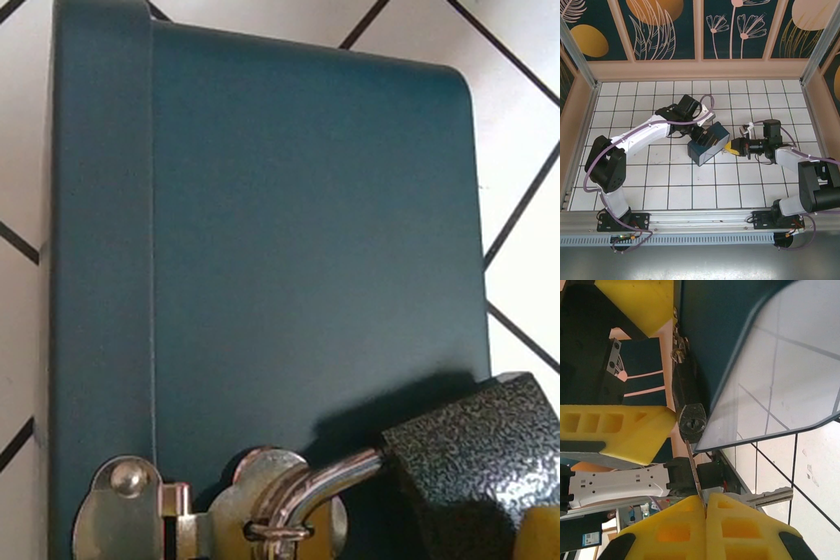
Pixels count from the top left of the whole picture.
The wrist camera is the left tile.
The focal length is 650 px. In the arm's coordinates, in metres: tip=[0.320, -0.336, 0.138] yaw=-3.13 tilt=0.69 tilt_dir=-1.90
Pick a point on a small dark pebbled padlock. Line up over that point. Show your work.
Small dark pebbled padlock: at (479, 502)
Going straight down, the gripper lands at: (227, 537)
Gap right in the image ≈ 0.034 m
Gap up in the image ≈ 0.005 m
Image right, in the arm's axes = (cos(yaw), sin(yaw)) = (cos(-3.13), sin(-3.13)) = (-1.000, -0.012)
Image up, in the arm's axes = (-sin(yaw), cos(yaw)) = (0.012, -1.000)
Move = gap right × image right + gap up × image up = 0.034 × (-1.000, -0.012) + 0.005 × (0.012, -1.000) = (-0.034, -0.005) m
Target = tip + move = (0.320, -0.336) + (-0.034, -0.005) = (0.286, -0.341) m
Length of the move = √((-0.034)² + (-0.005)²) = 0.034 m
Already lined up (within 0.02 m)? 0.034 ≥ 0.02, so no
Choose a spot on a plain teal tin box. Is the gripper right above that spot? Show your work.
Plain teal tin box: at (305, 235)
Going straight down, the gripper lands at: (227, 537)
Gap right in the image ≈ 0.013 m
Gap up in the image ≈ 0.046 m
Image right, in the arm's axes = (cos(yaw), sin(yaw)) = (cos(-3.13), sin(-3.13)) = (-1.000, -0.012)
Image up, in the arm's axes = (-sin(yaw), cos(yaw)) = (0.012, -1.000)
Move = gap right × image right + gap up × image up = 0.013 × (-1.000, -0.012) + 0.046 × (0.012, -1.000) = (-0.012, -0.046) m
Target = tip + move = (0.320, -0.336) + (-0.012, -0.046) = (0.308, -0.382) m
Length of the move = √((-0.012)² + (-0.046)²) = 0.048 m
Lined up (within 0.02 m)? 0.048 ≥ 0.02, so no
